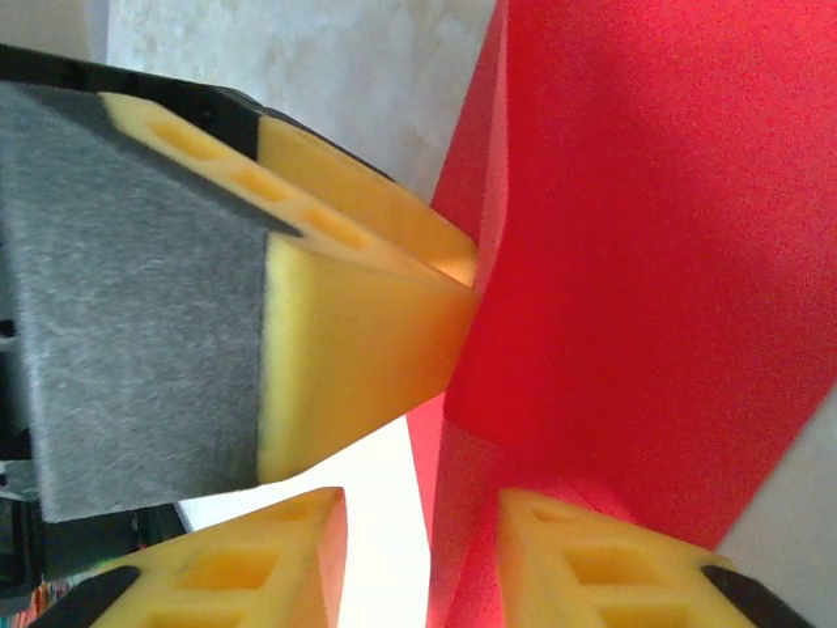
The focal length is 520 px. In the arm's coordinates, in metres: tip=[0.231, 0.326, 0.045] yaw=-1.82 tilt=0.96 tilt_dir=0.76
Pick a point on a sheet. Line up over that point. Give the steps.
Sheet: at (654, 262)
Going straight down, the gripper lands at: (527, 480)
Error right in the picture ≈ 0.027 m
Error up in the picture ≈ 0.045 m
Picture right, in the arm's axes = (cos(yaw), sin(yaw)) = (cos(-1.82), sin(-1.82)) = (-0.247, -0.969)
Picture up, in the arm's axes = (-sin(yaw), cos(yaw)) = (0.969, -0.247)
Move = error right · picture right + error up · picture up = 0.027 · (-0.247, -0.969) + 0.045 · (0.969, -0.247) = (0.037, -0.037) m
Target = tip + move = (0.231, 0.326) + (0.037, -0.037) = (0.268, 0.289) m
Length of the move = √(0.037² + (-0.037)²) = 0.052 m
Already lined up (within 0.02 m)? 0.052 ≥ 0.02, so no
